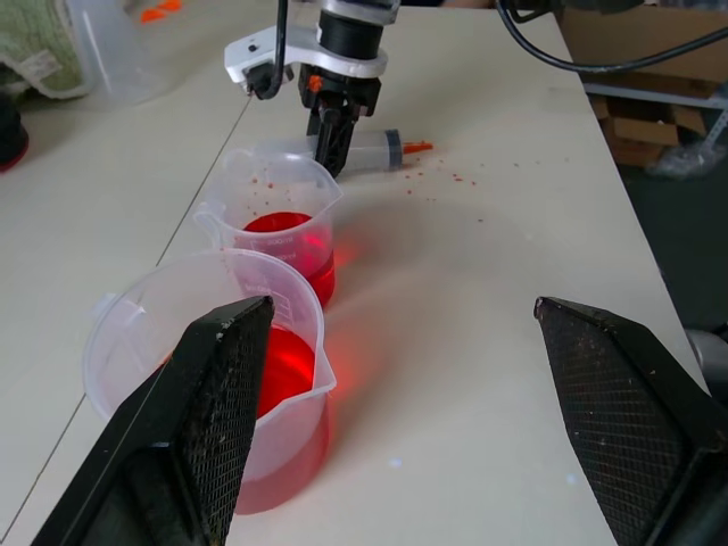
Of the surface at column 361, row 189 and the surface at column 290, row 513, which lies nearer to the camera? The surface at column 290, row 513.
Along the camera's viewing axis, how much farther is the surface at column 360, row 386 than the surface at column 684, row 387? ~217 mm.
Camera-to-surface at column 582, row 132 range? ~469 mm.
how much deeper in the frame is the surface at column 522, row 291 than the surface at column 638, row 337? ~255 mm.
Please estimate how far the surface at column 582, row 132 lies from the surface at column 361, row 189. ~254 mm.
